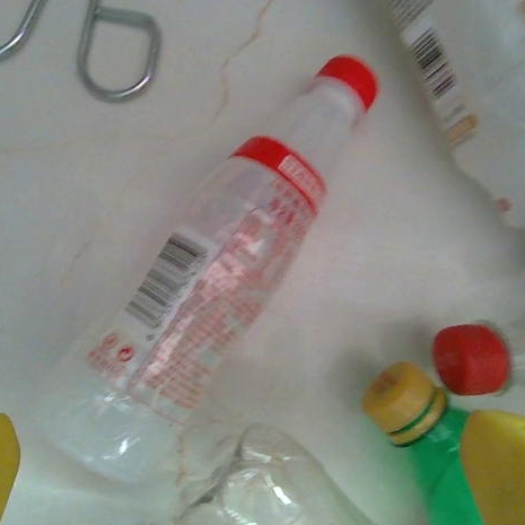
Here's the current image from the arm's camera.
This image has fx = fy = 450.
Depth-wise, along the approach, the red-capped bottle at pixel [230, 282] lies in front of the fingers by 7.7 cm.
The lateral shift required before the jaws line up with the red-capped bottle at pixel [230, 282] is 0.2 cm to the left.
